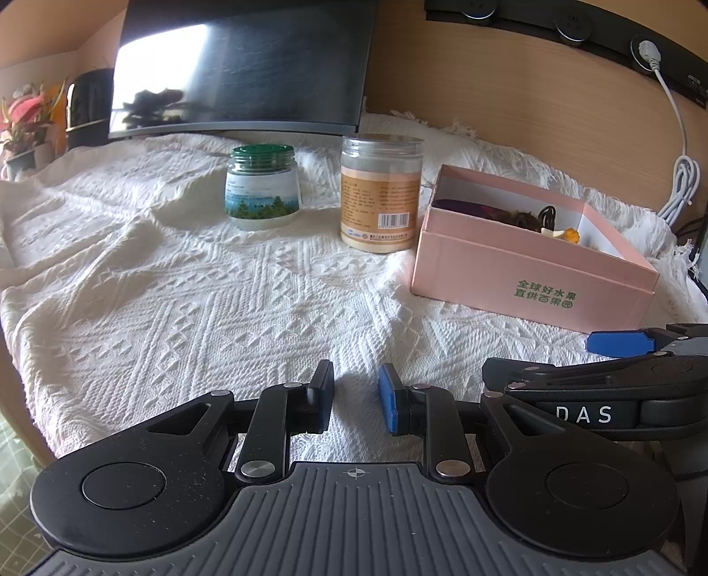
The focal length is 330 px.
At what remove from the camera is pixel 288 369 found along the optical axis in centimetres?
17.0

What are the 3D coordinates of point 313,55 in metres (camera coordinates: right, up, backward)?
(-0.057, 0.336, -0.369)

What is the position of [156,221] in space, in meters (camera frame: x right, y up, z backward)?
(-0.213, 0.080, -0.303)

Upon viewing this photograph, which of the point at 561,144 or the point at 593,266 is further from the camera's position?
the point at 561,144

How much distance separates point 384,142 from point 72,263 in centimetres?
31.4

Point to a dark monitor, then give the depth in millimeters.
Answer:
[248,66], 416 millimeters

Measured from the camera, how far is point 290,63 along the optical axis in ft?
1.27

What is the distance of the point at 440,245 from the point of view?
215mm

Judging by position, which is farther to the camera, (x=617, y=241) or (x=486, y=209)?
(x=486, y=209)

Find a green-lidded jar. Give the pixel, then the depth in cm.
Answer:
(263, 186), 29.2 cm

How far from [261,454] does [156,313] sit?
0.18 metres

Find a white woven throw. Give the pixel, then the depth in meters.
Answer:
[186,292], 0.220 meters

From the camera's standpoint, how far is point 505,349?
0.618 feet

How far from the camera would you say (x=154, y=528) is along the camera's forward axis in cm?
3.8

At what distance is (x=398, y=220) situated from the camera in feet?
0.90

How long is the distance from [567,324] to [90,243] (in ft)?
1.50

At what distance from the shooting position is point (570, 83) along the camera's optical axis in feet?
1.10

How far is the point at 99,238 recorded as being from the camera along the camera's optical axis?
0.28 metres

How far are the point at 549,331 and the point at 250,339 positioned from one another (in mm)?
209

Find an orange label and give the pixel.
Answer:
(380,195)

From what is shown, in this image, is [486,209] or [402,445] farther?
[486,209]
